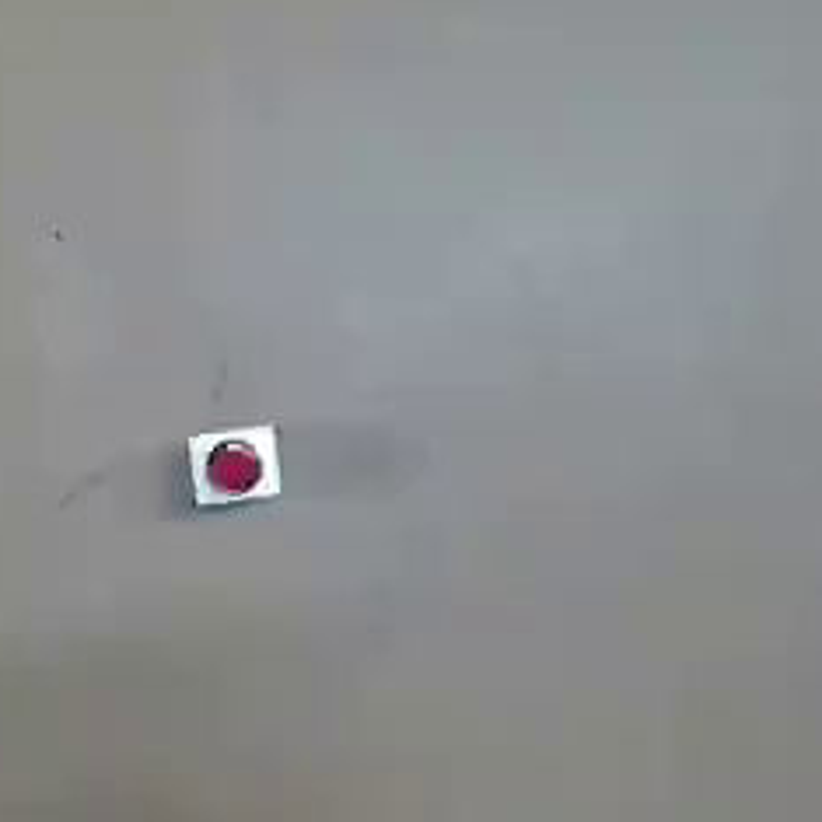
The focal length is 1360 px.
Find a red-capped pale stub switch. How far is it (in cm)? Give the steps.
Pixel: (232, 463)
Edge pixels: (190, 466), (278, 466)
Size in the image = 278 - 190 = 88 px
Real size ≈ 3.7 cm
Depth = focal length × real size / size in the image = 1360 × 3.7 / 88 = 57.2 cm
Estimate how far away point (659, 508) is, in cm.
62.7
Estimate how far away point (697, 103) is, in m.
0.606
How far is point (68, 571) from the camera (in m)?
0.636
